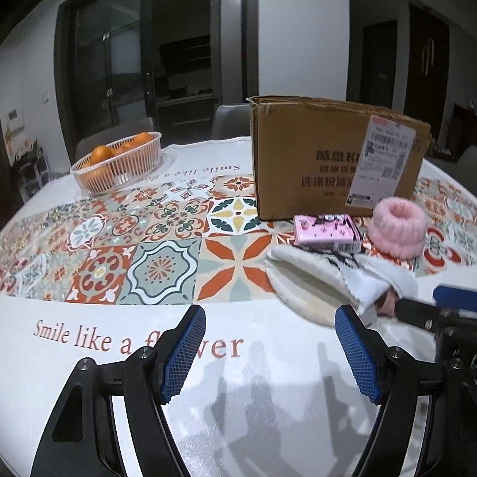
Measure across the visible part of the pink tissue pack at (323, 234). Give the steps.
Physical size ≈ 7.2 cm
Edge pixels: (294, 234), (360, 234)
Size in the image = 360 - 294 = 66 px
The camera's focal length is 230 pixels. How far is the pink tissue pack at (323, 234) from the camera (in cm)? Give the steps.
Distance = focal length * physical size / size in the image = 230 * 7.2 / 66 = 25.1 cm
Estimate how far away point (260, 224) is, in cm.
29.5
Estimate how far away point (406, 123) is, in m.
0.208
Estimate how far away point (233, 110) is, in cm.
63.0
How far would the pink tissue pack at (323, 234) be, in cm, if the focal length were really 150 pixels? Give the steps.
Distance = focal length * physical size / size in the image = 150 * 7.2 / 66 = 16.4 cm
